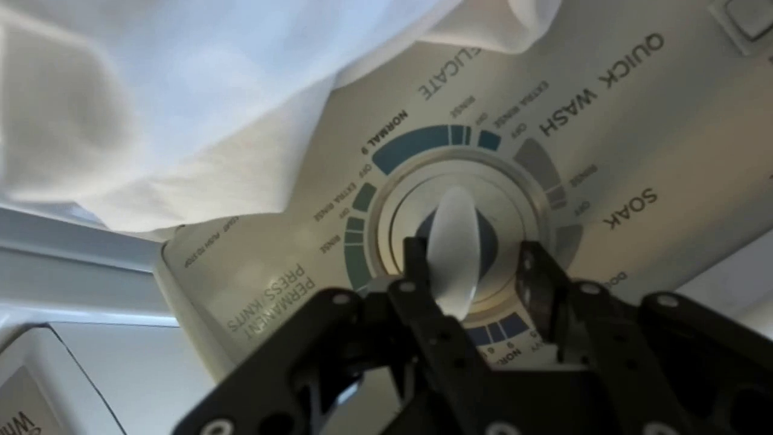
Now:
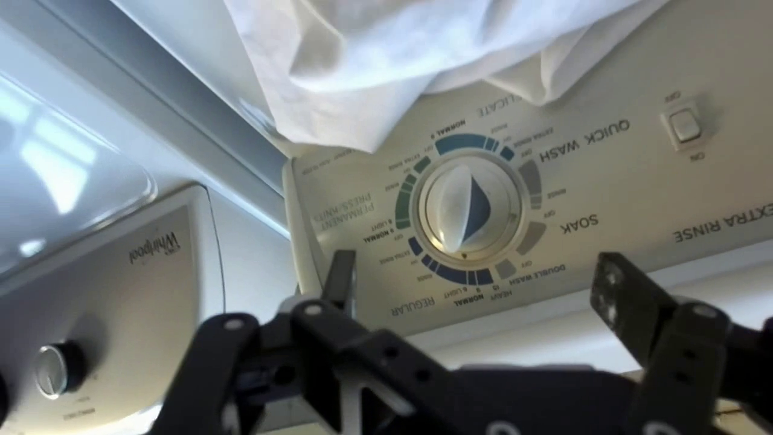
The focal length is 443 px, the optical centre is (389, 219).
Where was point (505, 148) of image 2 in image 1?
[483, 134]
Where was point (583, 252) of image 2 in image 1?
[646, 246]
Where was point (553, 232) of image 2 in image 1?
[595, 232]
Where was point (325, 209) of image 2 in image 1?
[242, 308]
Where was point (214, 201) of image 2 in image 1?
[69, 339]
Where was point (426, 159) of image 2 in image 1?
[368, 188]
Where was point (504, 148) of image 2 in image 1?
[482, 134]
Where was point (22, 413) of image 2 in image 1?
out of view
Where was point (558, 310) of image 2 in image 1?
hidden
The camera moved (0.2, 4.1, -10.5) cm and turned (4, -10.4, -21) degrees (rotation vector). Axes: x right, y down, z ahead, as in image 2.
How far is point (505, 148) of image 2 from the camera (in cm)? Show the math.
In image 1: (483, 134)
Lens distortion: small
Without the rotation = (483, 134) rotated by (-4, 10.4, 21) degrees = (589, 217)
Disparity in x = 589 - 505 = 84 px
Pixels from centre = 589 - 389 = 200 px
Depth = (focal length × move right - pixels from centre × move ahead) / disparity = (443 × 0.2 - 200 × (-10.5)) / 84 = (88.6 - (-2100)) / 84 = 2188.6 / 84 = 26.1 cm
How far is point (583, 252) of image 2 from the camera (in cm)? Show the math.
In image 1: (646, 246)
Lens distortion: small
Without the rotation = (646, 246) rotated by (-4, 10.4, 21) degrees = (732, 403)
Disparity in y = 403 - 252 = 151 px
Pixels from centre = 403 - 219 = 184 px
Depth = (focal length × move down - pixels from centre × move ahead) / disparity = (443 × 4.1 - 184 × (-10.5)) / 151 = (1816.3 - (-1932)) / 151 = 3748.3 / 151 = 24.8 cm
